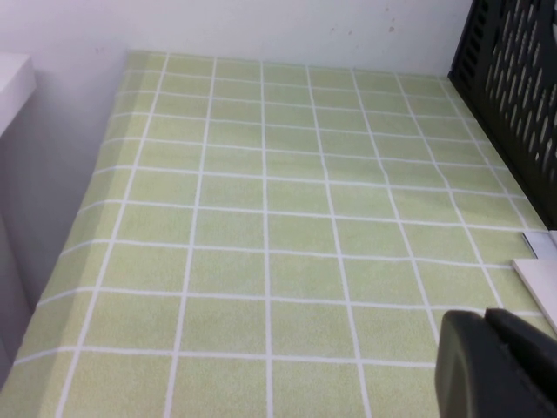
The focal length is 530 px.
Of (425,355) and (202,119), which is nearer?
(425,355)

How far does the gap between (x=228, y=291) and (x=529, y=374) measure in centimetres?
22.1

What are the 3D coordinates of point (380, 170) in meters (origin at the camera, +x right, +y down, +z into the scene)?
(0.078, -0.034, 0.411)

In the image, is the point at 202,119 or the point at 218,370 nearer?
the point at 218,370

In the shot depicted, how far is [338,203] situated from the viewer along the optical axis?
0.372m

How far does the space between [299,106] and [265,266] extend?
0.207 metres

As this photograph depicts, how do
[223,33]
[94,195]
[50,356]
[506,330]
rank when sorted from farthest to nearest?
[223,33] → [94,195] → [50,356] → [506,330]

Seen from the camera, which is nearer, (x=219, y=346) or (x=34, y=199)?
(x=219, y=346)

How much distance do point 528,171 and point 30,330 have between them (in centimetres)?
35.9

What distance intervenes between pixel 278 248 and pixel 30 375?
151 millimetres

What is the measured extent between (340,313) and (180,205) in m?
0.127

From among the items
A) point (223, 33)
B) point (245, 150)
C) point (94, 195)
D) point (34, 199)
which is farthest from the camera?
point (34, 199)

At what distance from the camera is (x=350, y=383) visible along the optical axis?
0.856 ft

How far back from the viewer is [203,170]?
0.382m

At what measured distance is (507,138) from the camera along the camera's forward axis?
1.459 feet

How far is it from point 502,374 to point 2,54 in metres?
0.539

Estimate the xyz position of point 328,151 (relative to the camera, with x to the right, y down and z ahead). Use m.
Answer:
(0.039, -0.050, 0.425)

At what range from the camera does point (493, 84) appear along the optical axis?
47.2 cm

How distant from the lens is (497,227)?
373 millimetres

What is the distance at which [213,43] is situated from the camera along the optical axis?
0.524m

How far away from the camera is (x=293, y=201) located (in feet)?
1.206

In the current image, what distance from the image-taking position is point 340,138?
0.441 m

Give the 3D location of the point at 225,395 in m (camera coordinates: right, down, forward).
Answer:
(-0.025, 0.085, 0.247)
